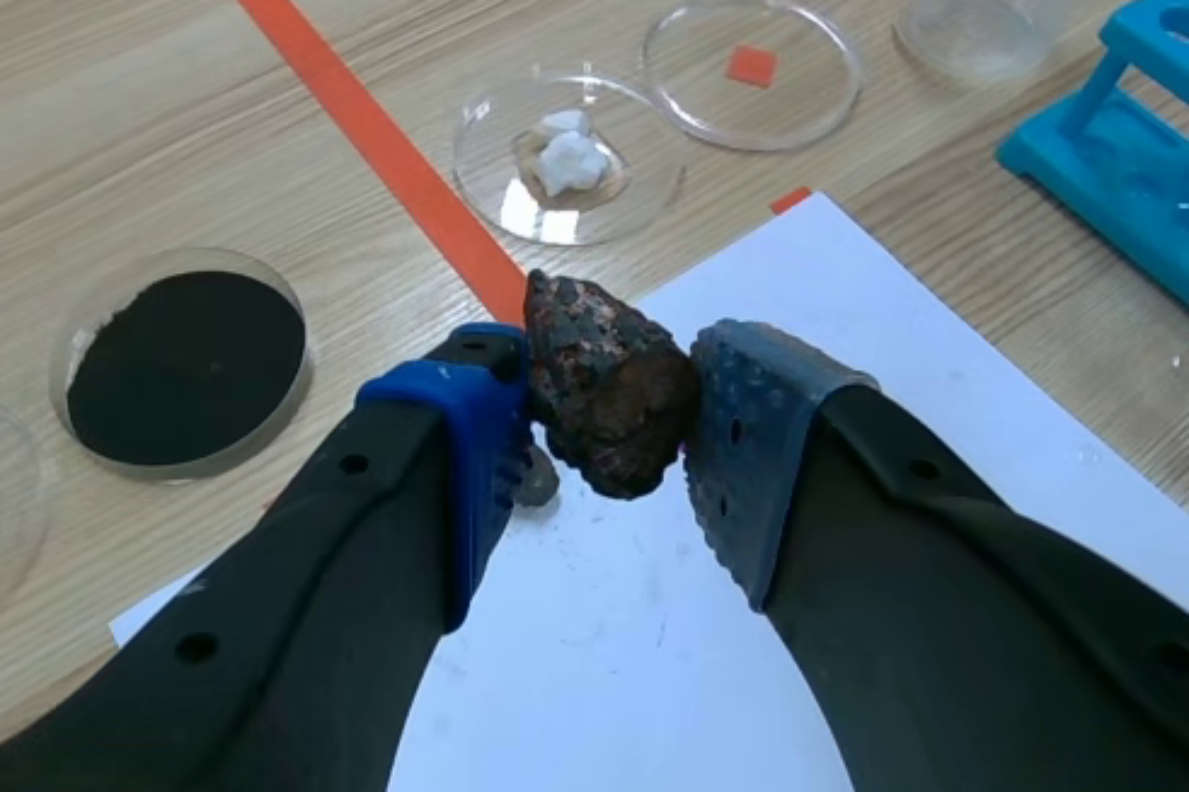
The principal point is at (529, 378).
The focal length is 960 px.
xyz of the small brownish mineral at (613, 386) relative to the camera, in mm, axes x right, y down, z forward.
(11, 1, 127)
